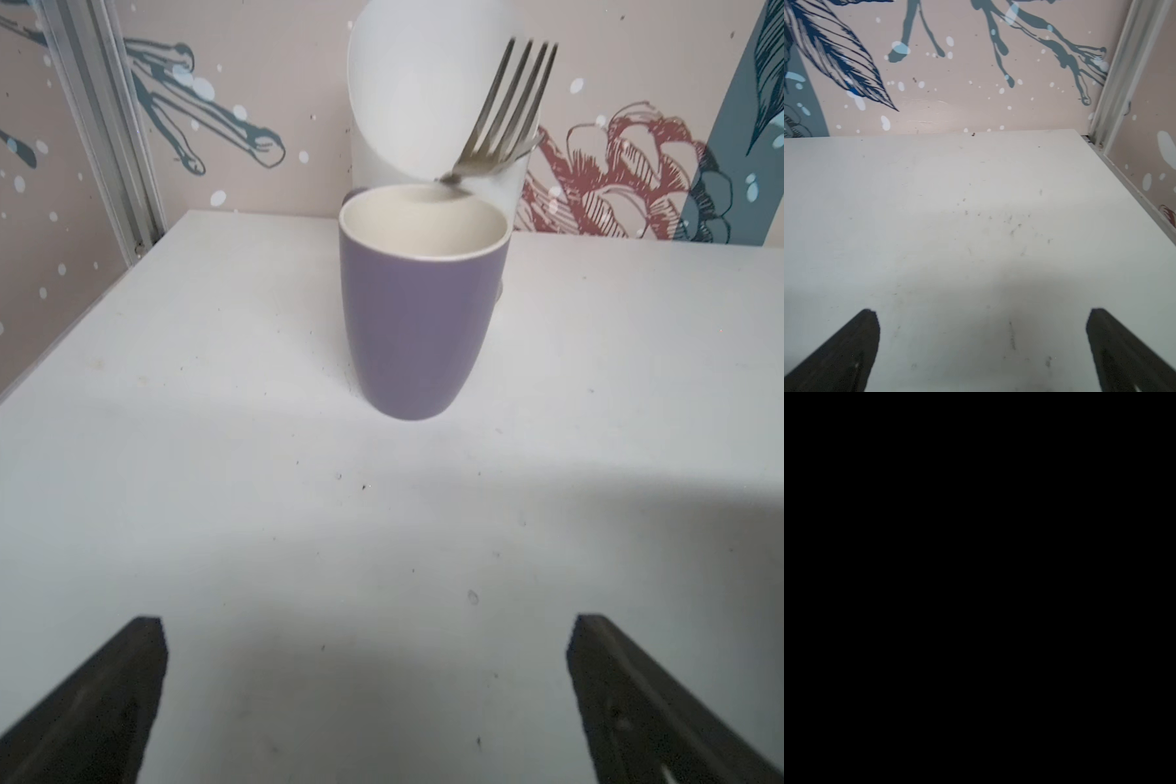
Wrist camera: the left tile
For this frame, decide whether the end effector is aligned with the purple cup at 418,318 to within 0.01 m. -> No.
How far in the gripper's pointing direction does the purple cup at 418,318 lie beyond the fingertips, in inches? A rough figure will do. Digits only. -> 5
